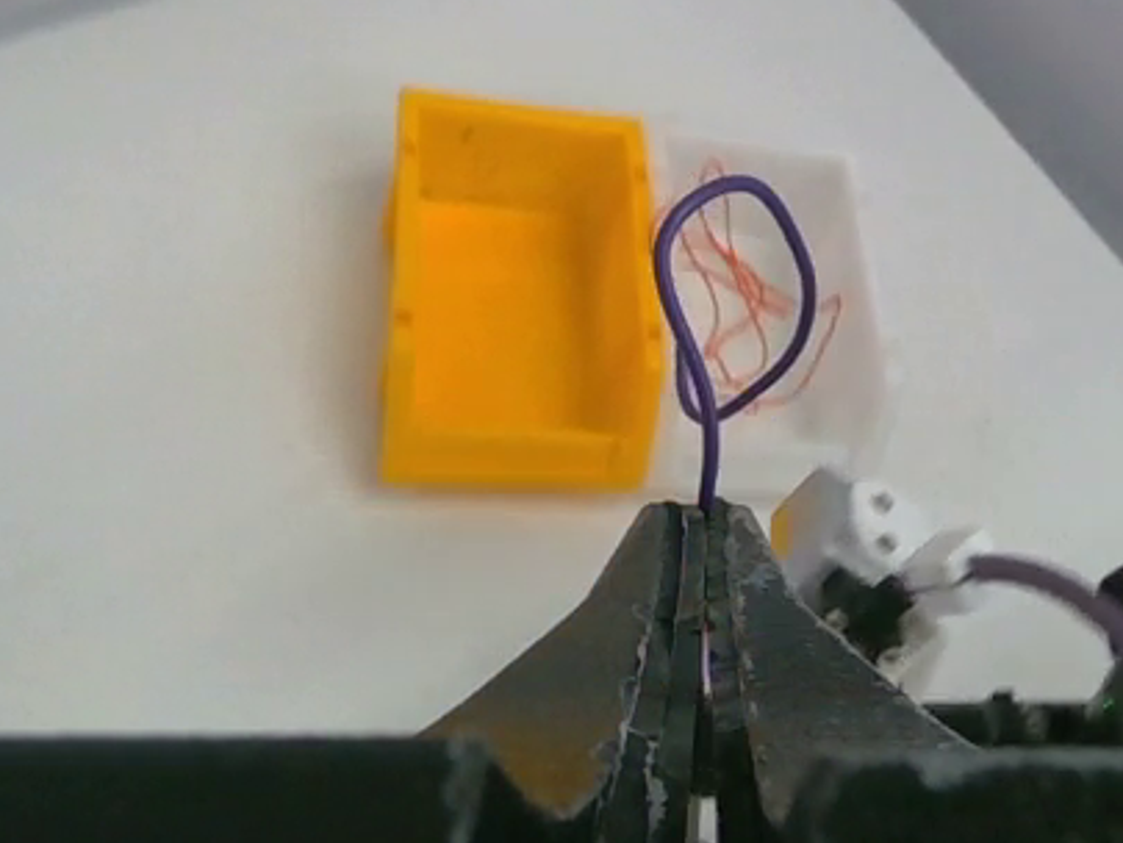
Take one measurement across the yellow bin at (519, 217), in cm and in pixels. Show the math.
Actual size: about 18.2 cm
Opposite edges: (519, 489), (533, 109)
Size in pixels = sqrt((533 - 519)^2 + (489 - 109)^2) = 380 px
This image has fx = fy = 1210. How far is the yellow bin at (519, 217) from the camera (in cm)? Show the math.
Distance from the camera = focal length * actual size / size in pixels = 1210 * 18.2 / 380 = 58.0 cm
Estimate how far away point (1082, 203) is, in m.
0.832
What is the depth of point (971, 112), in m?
0.795
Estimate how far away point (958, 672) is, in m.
0.611
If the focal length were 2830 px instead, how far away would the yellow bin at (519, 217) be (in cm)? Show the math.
Distance from the camera = focal length * actual size / size in pixels = 2830 * 18.2 / 380 = 135.5 cm
